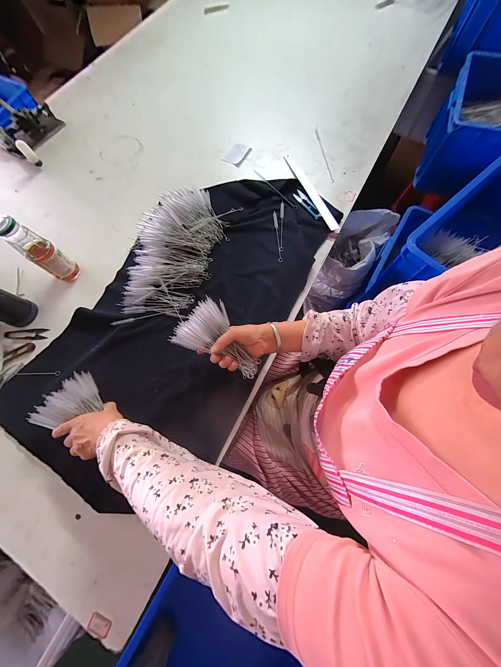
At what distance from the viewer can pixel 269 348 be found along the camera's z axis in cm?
42.7

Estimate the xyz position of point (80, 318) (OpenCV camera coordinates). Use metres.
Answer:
(-0.402, -0.037, 0.521)

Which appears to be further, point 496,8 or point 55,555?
point 496,8

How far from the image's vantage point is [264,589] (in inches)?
6.72

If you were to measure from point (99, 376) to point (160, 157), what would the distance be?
2.181ft

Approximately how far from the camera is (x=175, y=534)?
23.0 cm

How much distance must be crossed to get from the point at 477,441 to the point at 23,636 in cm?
112.0

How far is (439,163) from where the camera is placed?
0.794m

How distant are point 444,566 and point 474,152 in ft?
3.893

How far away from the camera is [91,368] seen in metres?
0.487

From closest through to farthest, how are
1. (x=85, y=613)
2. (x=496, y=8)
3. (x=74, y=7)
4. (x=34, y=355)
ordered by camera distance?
(x=85, y=613) < (x=34, y=355) < (x=496, y=8) < (x=74, y=7)

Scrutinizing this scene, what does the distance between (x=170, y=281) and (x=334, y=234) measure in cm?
44.4

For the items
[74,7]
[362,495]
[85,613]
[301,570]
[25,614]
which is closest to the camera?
[301,570]

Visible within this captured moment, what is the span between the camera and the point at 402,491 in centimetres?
17.5

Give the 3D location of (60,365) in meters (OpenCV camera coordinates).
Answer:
(-0.429, 0.072, 0.498)

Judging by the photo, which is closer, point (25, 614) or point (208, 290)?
point (208, 290)

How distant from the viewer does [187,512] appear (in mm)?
240

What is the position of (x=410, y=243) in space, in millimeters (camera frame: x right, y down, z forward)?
(356, -200, 489)

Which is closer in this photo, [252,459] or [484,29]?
[252,459]

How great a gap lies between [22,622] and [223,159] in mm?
1436

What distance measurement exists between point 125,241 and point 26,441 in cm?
50.4

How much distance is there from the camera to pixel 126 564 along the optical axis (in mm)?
382

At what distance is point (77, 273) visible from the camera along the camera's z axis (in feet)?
1.896
